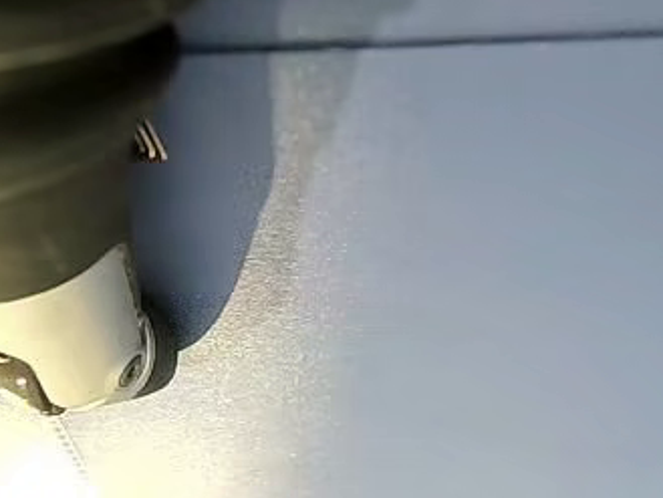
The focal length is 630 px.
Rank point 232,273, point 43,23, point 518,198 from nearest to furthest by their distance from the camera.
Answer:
1. point 43,23
2. point 518,198
3. point 232,273

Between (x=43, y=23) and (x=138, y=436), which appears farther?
(x=138, y=436)

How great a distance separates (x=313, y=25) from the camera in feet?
0.224

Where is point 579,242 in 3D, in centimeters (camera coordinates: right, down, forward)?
(2.8, -0.1, 7.6)

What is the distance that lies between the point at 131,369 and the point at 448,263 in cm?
5.5

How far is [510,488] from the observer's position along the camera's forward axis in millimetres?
108

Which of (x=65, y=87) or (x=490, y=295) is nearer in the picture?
(x=65, y=87)

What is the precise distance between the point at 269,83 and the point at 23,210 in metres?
0.032

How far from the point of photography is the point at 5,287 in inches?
3.01

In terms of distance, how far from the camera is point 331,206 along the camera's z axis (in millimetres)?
84

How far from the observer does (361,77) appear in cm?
7.1

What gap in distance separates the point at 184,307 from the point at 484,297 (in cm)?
4.8

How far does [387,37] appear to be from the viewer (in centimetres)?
6.7

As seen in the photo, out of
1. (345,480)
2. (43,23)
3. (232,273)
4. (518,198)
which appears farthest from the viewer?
(345,480)

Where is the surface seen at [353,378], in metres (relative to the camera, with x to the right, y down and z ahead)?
(0.003, 0.020, 0.102)

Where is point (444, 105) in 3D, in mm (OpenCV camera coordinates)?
(12, -16, 71)

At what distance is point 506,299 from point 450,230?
0.012 meters

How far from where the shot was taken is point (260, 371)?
10.8cm

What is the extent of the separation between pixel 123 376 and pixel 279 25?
0.062m

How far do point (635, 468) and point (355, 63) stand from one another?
0.070 metres

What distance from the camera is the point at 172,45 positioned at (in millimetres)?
69

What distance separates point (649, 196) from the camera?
0.071m

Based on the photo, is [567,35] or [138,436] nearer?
[567,35]
